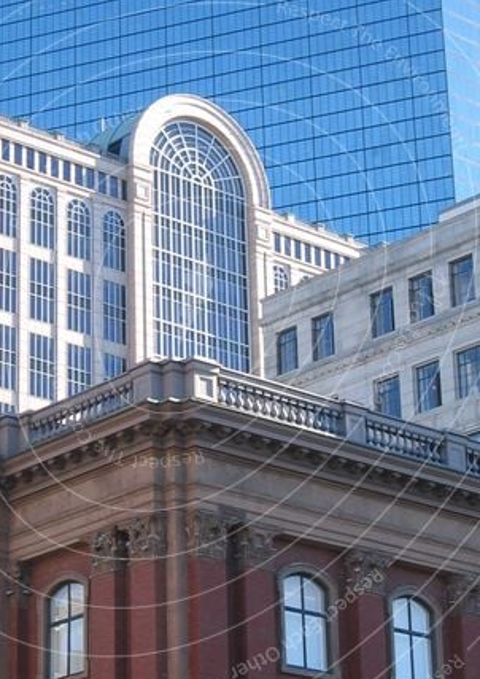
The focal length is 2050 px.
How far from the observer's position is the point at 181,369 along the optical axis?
165ft

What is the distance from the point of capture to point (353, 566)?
52.6 meters

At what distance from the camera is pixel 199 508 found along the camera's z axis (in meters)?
49.3

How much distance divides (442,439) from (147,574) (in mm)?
10484

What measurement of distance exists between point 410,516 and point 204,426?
767 cm

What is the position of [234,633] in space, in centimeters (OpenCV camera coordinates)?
(-13, 707, 4915)

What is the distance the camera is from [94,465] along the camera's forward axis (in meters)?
51.3

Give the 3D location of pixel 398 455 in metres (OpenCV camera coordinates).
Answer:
(4.15, 3.04, 53.76)

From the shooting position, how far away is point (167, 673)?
48.3 m

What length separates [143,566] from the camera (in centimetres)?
4955

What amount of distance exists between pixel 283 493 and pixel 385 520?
373 centimetres

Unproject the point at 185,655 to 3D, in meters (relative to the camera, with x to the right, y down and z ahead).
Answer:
(-1.29, 7.45, 48.16)

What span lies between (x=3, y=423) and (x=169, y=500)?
693 centimetres

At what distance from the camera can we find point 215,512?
1952 inches

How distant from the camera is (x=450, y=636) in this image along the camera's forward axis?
5504 centimetres

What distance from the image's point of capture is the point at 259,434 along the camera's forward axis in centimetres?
5061

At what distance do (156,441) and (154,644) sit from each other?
4959 millimetres

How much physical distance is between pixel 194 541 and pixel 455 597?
31.0 ft
